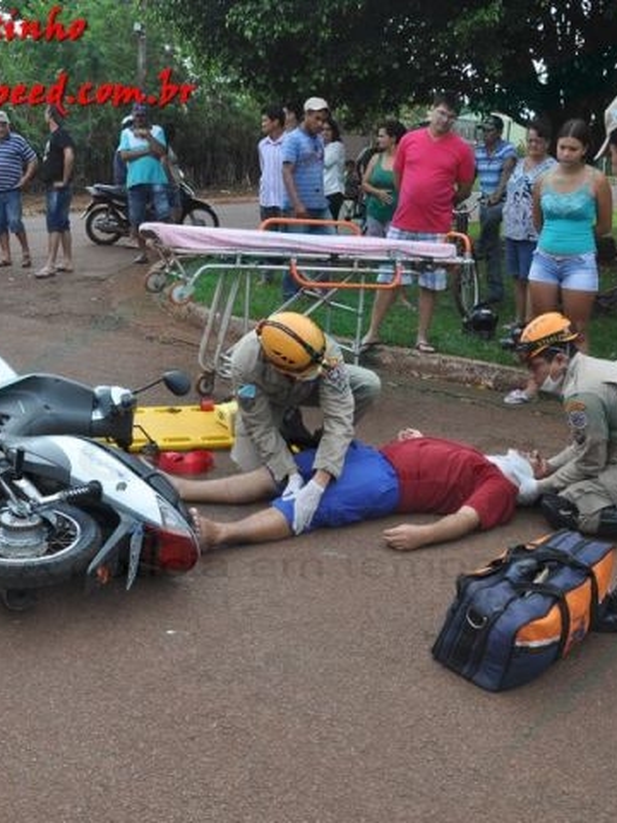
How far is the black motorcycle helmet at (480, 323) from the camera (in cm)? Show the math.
Endpoints: (464, 316), (497, 326)
Real span ≈ 26.7 cm
Span in the image = √((497 − 464)² + (326 − 316)²) = 34 px
Focal length ≈ 1030 px
Depth = focal length × real span ÷ span in the image = 1030 × 26.7 ÷ 34 = 808.9 cm
